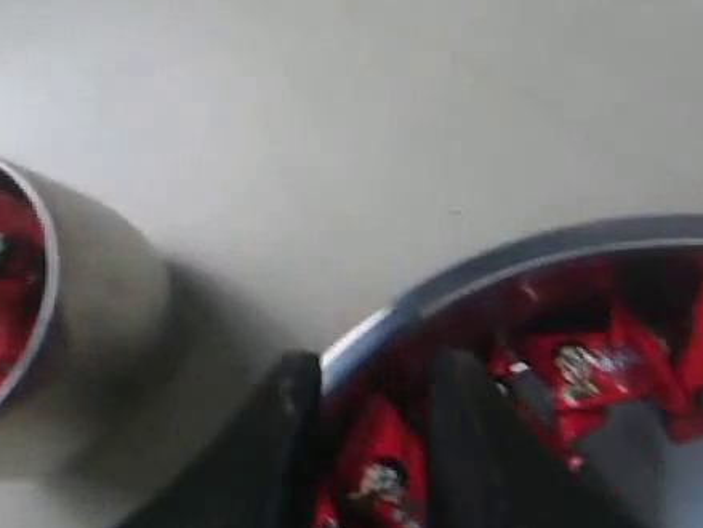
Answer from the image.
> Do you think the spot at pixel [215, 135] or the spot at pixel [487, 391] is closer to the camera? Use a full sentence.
Between the spot at pixel [487, 391] and the spot at pixel [215, 135], the nearer to the camera turns out to be the spot at pixel [487, 391].
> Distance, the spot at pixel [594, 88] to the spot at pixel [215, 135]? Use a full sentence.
The 3D distance between the spot at pixel [594, 88] and the spot at pixel [215, 135] comes to 0.119 meters.
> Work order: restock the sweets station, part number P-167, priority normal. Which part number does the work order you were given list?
The work order lists part number P-167.
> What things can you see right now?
I can see two round containers with red-wrapped items in them, a pale surface, and the dark fingers of my gripper.
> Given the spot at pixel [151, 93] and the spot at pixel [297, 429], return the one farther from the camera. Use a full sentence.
Looking at the spot at pixel [151, 93] and the spot at pixel [297, 429], the one further back is the spot at pixel [151, 93].
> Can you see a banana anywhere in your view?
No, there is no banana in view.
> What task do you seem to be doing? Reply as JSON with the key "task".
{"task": "moving red-wrapped items between two round containers"}
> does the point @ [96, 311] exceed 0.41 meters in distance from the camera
No.
